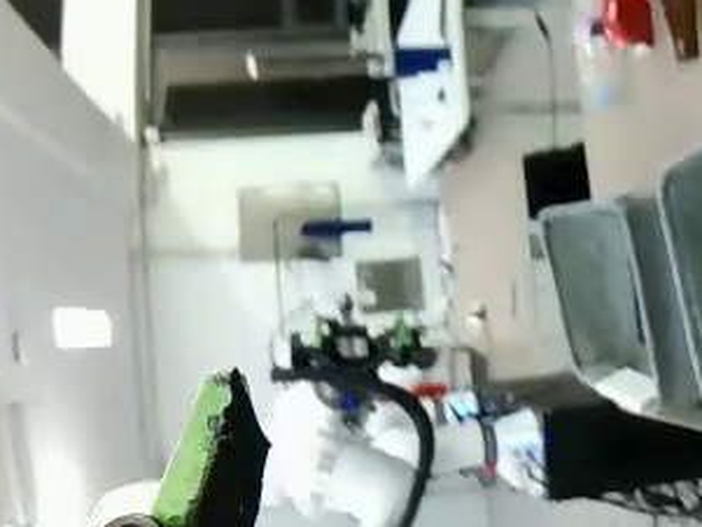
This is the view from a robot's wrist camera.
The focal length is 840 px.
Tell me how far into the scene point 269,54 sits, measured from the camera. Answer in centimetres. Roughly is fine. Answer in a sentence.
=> Relative to the camera, point 269,54 sits at a depth of 569 centimetres.
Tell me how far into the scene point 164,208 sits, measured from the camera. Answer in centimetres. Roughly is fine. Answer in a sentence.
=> Relative to the camera, point 164,208 sits at a depth of 591 centimetres.
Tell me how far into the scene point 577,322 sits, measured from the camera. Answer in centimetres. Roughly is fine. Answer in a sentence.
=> Relative to the camera, point 577,322 sits at a depth of 104 centimetres.
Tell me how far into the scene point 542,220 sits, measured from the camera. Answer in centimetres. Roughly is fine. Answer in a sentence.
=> Relative to the camera, point 542,220 sits at a depth of 102 centimetres.
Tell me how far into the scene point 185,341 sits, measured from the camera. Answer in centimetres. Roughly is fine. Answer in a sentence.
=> Relative to the camera, point 185,341 sits at a depth of 585 centimetres.
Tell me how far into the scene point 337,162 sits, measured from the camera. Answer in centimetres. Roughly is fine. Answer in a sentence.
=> Relative to the camera, point 337,162 sits at a depth of 604 centimetres.
